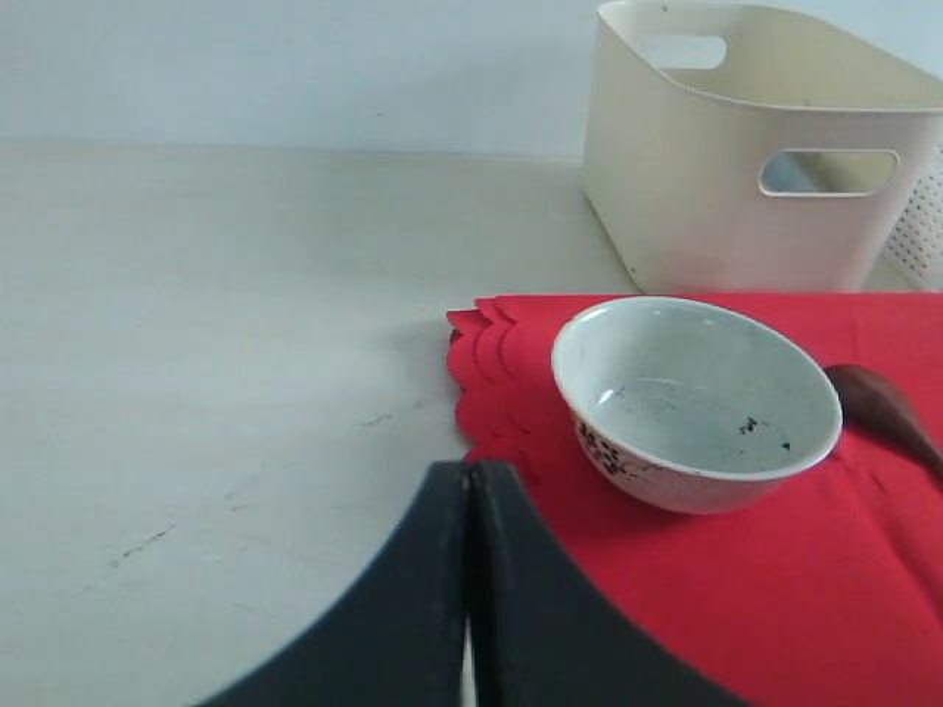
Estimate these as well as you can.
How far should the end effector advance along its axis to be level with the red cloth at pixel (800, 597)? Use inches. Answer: 5.1 inches
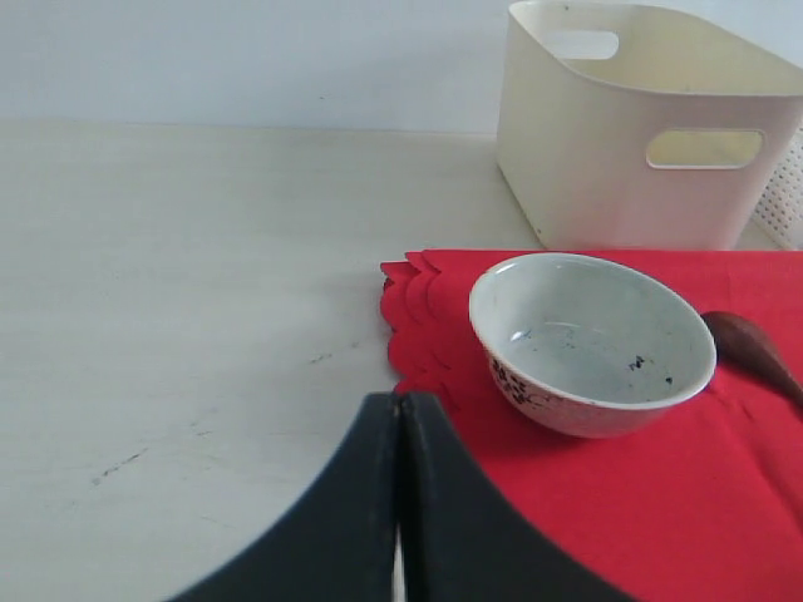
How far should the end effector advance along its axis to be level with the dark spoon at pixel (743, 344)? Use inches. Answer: 8.7 inches
